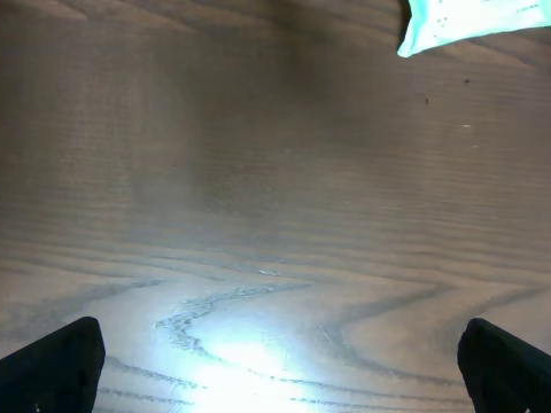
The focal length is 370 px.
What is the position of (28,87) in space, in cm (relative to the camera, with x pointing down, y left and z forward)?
(-8.3, 17.2, 25.9)

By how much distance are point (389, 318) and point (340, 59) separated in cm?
20.4

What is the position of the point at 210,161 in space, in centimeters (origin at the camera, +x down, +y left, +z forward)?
(-3.3, 4.7, 27.3)

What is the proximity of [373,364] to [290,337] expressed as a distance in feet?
0.226

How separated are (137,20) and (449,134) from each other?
0.825ft

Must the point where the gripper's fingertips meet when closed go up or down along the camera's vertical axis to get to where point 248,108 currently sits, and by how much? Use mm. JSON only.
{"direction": "up", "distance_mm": 107}

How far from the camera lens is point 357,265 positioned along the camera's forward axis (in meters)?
0.285

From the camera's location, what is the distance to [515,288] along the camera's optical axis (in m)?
0.300

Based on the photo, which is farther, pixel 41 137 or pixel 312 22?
pixel 312 22

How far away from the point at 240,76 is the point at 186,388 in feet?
0.761

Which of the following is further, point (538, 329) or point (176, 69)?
point (538, 329)

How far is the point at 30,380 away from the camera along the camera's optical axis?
0.070 metres

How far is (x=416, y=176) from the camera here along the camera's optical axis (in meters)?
0.291

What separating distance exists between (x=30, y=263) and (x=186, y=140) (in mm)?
138

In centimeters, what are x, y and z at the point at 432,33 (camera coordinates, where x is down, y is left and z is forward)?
(-13.5, -12.2, 28.8)

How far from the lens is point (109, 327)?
0.867 feet

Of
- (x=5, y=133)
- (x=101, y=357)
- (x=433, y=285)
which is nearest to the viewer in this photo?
(x=101, y=357)

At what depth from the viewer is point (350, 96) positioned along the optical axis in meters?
0.285

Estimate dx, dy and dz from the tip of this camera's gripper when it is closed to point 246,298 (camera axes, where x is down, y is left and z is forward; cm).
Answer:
(3.4, 2.2, 18.0)

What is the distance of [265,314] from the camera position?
0.909 feet

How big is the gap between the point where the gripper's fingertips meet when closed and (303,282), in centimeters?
18.8

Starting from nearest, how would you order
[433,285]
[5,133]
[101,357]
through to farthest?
1. [101,357]
2. [5,133]
3. [433,285]

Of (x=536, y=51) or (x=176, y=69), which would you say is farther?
(x=536, y=51)

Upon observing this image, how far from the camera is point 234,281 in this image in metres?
0.275

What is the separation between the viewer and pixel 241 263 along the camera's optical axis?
10.83 inches

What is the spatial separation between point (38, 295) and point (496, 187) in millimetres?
355

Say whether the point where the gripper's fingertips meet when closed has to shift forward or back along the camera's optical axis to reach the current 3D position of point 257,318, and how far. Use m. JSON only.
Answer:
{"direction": "forward", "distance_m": 0.181}
